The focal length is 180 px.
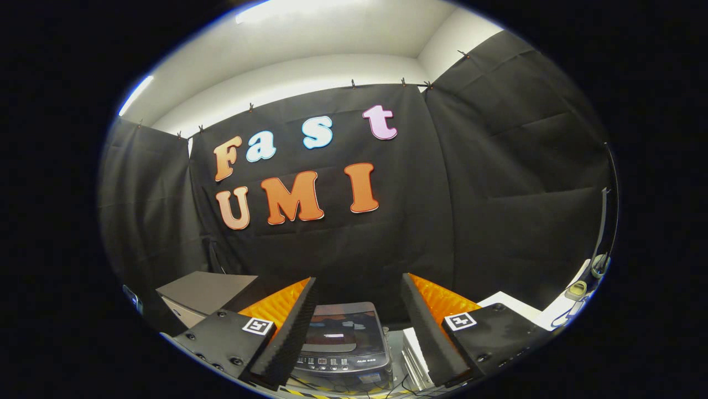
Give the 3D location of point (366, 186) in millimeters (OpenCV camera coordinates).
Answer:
(47, -108, 1047)

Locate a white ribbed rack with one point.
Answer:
(414,360)

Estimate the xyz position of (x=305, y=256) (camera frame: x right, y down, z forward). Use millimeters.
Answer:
(-344, 397, 1055)

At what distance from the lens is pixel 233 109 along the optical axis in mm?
1126

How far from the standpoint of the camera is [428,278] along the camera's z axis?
40.80 inches

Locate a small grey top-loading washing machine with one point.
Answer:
(342, 343)

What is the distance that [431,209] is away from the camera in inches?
40.85

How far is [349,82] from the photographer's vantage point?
1.050m

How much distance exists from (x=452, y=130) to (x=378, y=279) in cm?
121.9

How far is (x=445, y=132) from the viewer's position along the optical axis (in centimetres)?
99.6

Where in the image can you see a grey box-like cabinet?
(202, 293)

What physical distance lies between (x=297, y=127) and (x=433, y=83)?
3.622ft

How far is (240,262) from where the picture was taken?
1.068 m

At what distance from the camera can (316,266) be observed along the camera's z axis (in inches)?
41.70

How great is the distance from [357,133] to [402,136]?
0.959 feet

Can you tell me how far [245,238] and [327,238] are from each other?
0.601m

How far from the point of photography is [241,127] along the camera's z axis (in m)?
0.995
